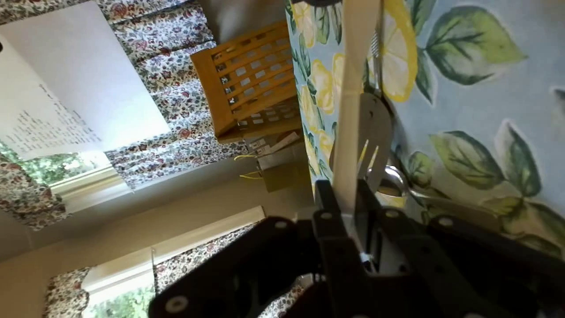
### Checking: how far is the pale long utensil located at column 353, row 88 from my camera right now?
Around 6.1 inches.

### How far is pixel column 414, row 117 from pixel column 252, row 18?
Around 50.9 inches.

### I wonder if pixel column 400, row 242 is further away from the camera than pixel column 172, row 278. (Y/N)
N.

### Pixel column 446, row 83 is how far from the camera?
Around 6.9 inches.

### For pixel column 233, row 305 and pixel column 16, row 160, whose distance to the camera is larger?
Pixel column 16, row 160.

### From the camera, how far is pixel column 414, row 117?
Around 8.6 inches.

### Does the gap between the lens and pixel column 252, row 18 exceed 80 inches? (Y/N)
N.

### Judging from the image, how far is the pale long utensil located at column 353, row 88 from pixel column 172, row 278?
Around 62.1 inches.

